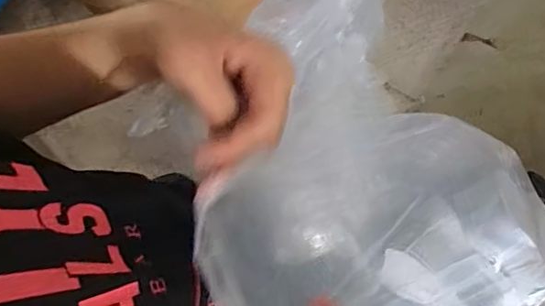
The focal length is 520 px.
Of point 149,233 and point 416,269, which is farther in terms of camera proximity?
point 416,269

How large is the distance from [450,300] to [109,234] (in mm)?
312

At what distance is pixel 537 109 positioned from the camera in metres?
0.613

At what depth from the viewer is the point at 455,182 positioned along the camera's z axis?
475 mm

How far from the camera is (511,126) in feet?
2.037

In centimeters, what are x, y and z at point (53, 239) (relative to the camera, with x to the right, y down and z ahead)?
(-10.2, 4.1, 27.8)

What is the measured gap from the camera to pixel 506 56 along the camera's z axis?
0.622 m

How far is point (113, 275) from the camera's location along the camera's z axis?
29.2 cm

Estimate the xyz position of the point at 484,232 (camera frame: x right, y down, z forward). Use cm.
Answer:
(19.7, 7.4, 46.6)

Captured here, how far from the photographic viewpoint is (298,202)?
1.505 feet

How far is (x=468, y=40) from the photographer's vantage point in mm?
639

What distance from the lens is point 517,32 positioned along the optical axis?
0.626 meters

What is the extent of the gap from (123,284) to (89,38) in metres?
0.178

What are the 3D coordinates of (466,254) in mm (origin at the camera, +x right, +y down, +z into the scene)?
(181, 94, 469)

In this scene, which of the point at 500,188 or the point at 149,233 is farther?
the point at 500,188

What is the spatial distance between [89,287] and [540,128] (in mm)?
548

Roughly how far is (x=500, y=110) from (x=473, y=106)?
35 mm

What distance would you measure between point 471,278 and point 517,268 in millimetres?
42

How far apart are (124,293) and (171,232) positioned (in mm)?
65

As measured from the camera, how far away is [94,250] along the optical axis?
294mm
